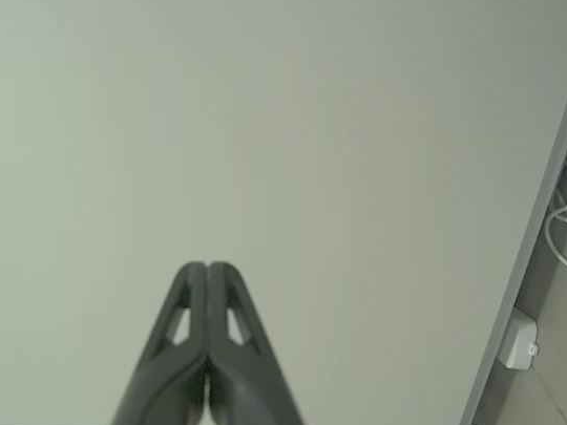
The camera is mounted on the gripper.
Question: Which has more distance from the camera: the spot at pixel (3, 388) or the spot at pixel (109, 43)? Tell me briefly.
Answer: Farther: the spot at pixel (3, 388)

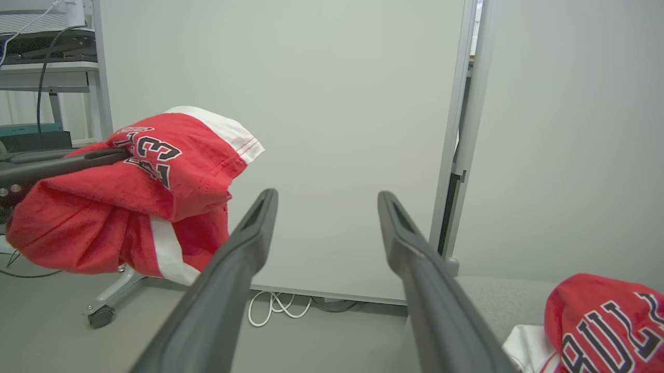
Question: Which has more distance from the camera: the spot at pixel (350, 166) or the spot at pixel (177, 164)? Tell me briefly.
Answer: Farther: the spot at pixel (350, 166)

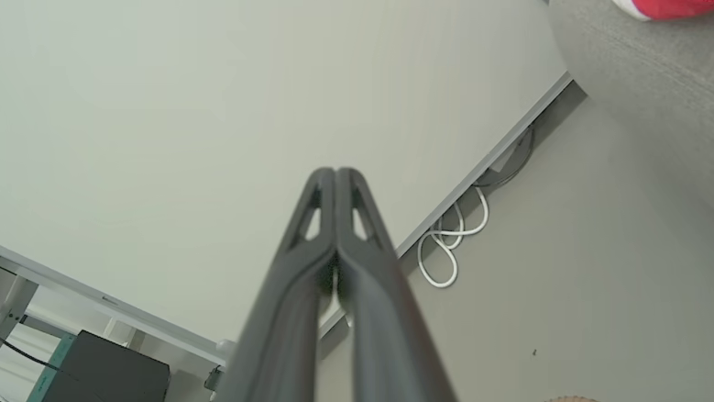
Question: Which has more distance from the camera: the spot at pixel (193, 290) or the spot at pixel (645, 276)? Tell me briefly.
Answer: Farther: the spot at pixel (193, 290)

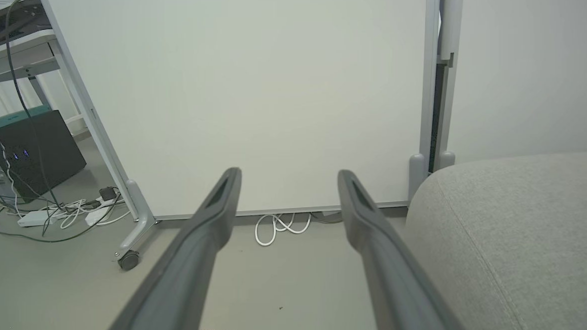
Question: Which has more distance from the camera: the spot at pixel (225, 120) or the spot at pixel (319, 31)? Tell me briefly.
Answer: Farther: the spot at pixel (225, 120)

